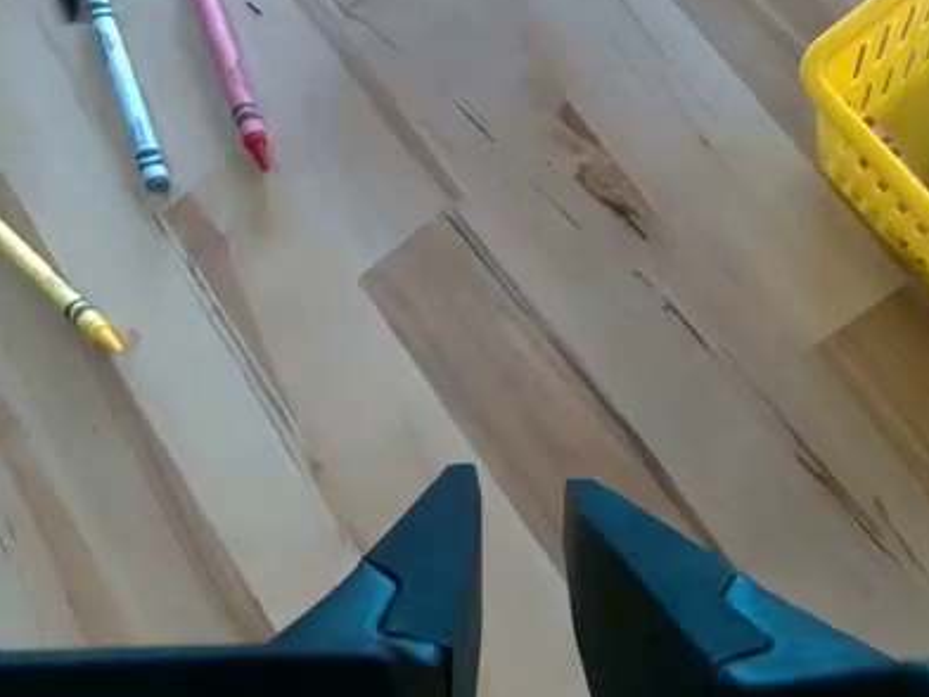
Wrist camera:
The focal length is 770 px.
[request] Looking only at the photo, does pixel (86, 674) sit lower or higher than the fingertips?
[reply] lower
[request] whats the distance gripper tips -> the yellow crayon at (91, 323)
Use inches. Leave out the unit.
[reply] 8.4
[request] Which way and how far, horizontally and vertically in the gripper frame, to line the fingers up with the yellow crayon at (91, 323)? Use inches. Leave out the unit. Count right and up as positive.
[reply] -5.6, -0.8
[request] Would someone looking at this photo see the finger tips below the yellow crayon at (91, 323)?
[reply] yes
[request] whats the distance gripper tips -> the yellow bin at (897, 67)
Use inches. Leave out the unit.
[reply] 6.8
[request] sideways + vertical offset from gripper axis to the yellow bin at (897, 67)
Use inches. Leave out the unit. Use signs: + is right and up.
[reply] 4.1, 2.4
